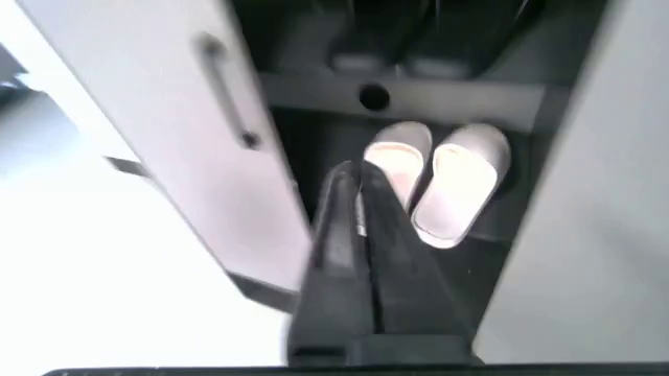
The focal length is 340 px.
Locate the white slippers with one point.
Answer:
(439, 178)

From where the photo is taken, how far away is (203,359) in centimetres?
66.0
